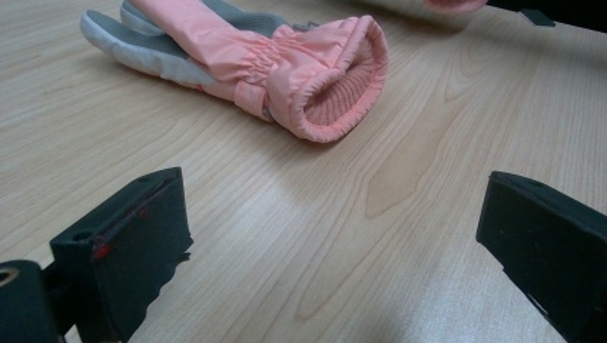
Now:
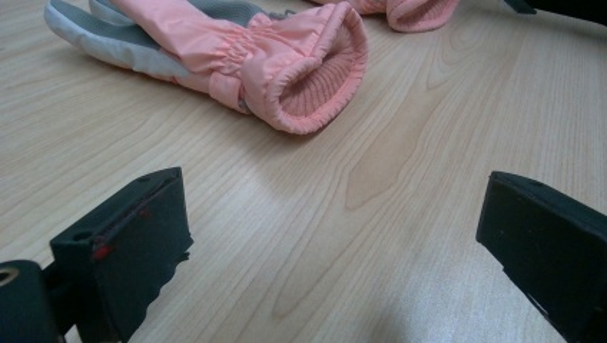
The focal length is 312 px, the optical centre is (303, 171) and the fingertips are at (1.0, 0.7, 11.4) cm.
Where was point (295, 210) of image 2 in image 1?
[317, 216]
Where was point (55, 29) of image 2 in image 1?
[89, 38]
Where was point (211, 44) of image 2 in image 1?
[238, 54]
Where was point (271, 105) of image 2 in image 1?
[296, 114]
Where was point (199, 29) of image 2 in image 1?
[227, 40]
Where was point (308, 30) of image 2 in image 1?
[332, 43]
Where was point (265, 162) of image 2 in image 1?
[287, 168]
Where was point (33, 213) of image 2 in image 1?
[69, 212]
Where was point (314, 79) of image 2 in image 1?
[336, 89]
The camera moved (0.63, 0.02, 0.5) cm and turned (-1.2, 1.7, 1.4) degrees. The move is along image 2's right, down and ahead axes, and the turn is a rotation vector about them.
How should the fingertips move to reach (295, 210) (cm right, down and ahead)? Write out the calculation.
In image 1: (317, 216)
Lens distortion: small
Corrected for the turn = (317, 216) rotated by (1.2, -1.7, -1.4) degrees = (309, 209)
Shift in x = 309 - 295 = 14 px
Pixels from centre = 309 - 303 = 6 px
Depth = (focal length * move right - pixels from centre * move ahead) / shift = (312 * 0.63 - 6 * 0.5) / 14 = (196.56 - 3) / 14 = 193.56 / 14 = 13.8 cm
Right of the camera = (x - centre x) * depth / focal length = (295 - 303) * 13.8 / 312 = -0.4 cm
Down from the camera = (y - centre y) * depth / focal length = (210 - 171) * 13.8 / 312 = 1.7 cm
Offset = (right, down, depth) - fingertips = (-0.4, 1.7, 13.8) - (1.0, 0.7, 11.4) = (-1.4, 1.0, 2.4) cm
Is that point where the fingertips would close? no
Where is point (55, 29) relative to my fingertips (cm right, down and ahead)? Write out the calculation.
In image 1: (89, 38)
Lens distortion: small
Corrected for the turn = (89, 38) rotated by (1.2, -1.7, -1.4) degrees = (70, 33)
Shift in x = 70 - 55 = 15 px
Pixels from centre = 70 - 303 = -233 px
Depth = (focal length * move right - pixels from centre * move ahead) / shift = (312 * 0.63 - (-233) * 0.5) / 15 = (196.56 - (-116.5)) / 15 = 313.06 / 15 = 20.9 cm
Right of the camera ≈ -16.8 cm
Down from the camera ≈ -9.7 cm
Offset = (right, down, depth) - fingertips = (-16.8, -9.7, 20.9) - (1.0, 0.7, 11.4) = (-17.8, -10.4, 9.5) cm
Is that point where the fingertips would close? no
